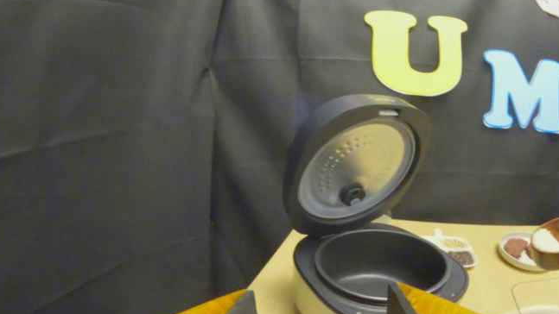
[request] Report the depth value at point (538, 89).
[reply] 63.1 centimeters
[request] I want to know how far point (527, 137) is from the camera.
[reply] 68.1 centimeters
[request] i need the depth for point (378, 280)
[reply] 46.8 centimeters
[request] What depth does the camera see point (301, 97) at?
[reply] 91.0 centimeters
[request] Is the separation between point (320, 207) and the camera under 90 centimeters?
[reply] Yes
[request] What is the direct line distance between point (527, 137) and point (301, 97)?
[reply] 84.1 centimeters
